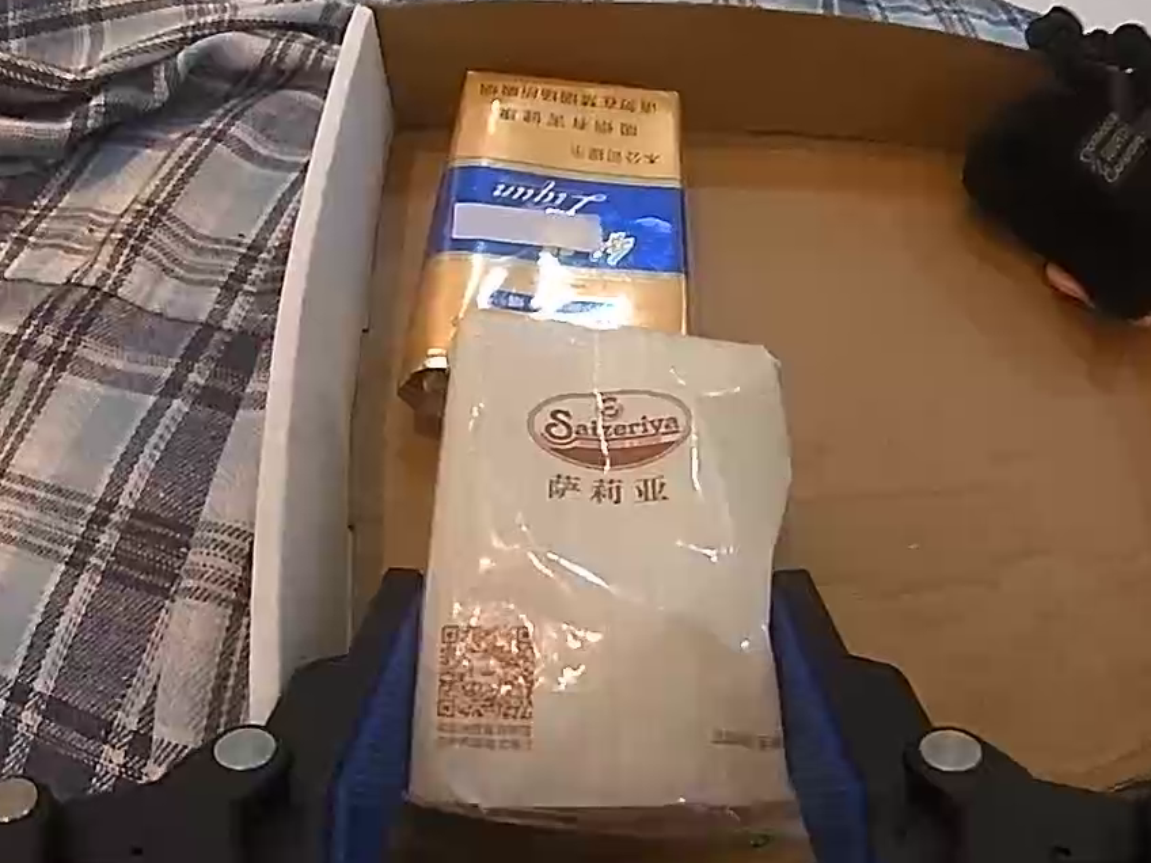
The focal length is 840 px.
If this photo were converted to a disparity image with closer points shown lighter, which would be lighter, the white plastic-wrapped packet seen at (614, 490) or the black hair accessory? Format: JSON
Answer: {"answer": "the white plastic-wrapped packet"}
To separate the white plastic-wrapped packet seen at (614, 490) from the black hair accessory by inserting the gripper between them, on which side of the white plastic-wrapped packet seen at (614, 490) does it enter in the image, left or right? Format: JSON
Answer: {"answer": "right"}
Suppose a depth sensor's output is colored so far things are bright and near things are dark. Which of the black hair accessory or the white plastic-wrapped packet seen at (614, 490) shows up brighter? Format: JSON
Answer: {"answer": "the black hair accessory"}
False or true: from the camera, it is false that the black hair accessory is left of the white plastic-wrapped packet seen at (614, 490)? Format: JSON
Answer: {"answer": "true"}
